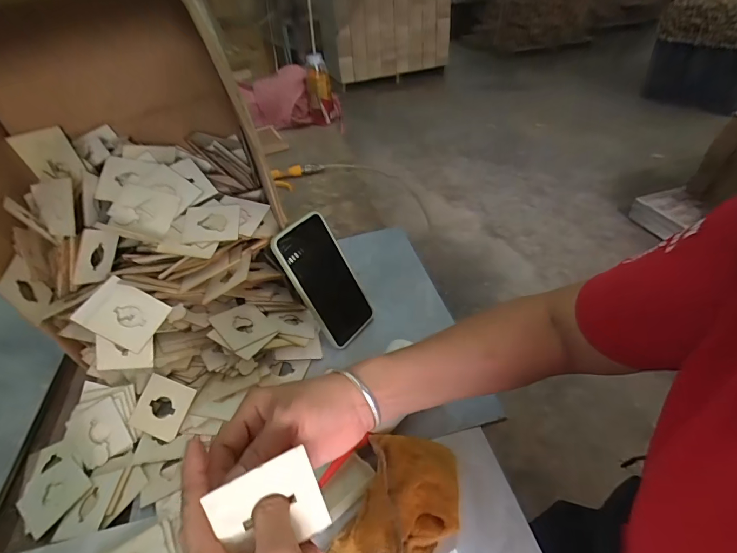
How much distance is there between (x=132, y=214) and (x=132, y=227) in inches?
0.69

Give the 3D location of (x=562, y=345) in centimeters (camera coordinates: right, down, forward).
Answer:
(16.3, 5.8, 33.0)

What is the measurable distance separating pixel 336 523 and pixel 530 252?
1.509 m

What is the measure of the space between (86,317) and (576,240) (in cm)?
172.0

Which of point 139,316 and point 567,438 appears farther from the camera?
point 567,438

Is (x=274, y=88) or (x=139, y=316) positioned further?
(x=274, y=88)

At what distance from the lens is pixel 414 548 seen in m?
0.335

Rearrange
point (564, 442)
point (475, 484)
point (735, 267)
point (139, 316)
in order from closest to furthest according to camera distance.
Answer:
point (735, 267)
point (475, 484)
point (139, 316)
point (564, 442)

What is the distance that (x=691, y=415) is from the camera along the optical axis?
0.229 meters

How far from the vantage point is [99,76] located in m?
0.493

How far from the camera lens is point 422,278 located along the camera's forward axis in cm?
60.1

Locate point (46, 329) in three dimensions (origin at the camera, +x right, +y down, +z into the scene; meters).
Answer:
(-0.362, 0.059, 0.443)

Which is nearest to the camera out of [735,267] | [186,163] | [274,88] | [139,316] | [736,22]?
[735,267]

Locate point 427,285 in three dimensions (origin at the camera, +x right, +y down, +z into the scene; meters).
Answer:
(0.089, 0.014, 0.590)

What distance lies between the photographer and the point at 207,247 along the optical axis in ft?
1.441

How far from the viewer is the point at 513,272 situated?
5.236 feet

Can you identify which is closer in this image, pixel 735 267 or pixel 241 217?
pixel 735 267

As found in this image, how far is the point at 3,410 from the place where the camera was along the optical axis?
0.497 metres

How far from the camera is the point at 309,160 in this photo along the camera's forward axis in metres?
1.144

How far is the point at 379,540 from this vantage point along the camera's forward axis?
327mm

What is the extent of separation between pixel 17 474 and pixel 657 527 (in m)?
0.617

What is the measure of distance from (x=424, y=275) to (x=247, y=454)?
0.399 meters

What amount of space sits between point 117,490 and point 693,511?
484 mm
